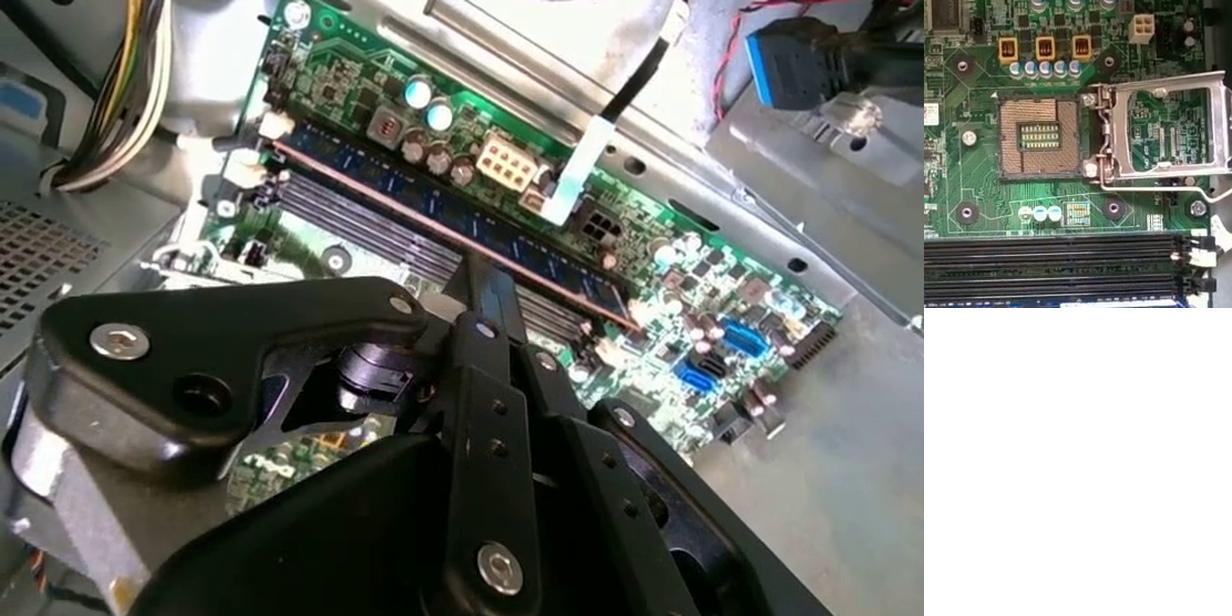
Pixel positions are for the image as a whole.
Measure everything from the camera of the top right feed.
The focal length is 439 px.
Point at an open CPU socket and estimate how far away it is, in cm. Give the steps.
Position in the image: (1033, 138)
Edges: (1040, 98), (1040, 177)
Apparent size = 177 - 98 = 79 px
Real size ≈ 4.1 cm
Distance = focal length × real size / apparent size = 439 × 4.1 / 79 = 22.8 cm
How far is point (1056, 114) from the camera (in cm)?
22.3
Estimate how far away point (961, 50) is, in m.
0.22
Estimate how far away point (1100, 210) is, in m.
0.22
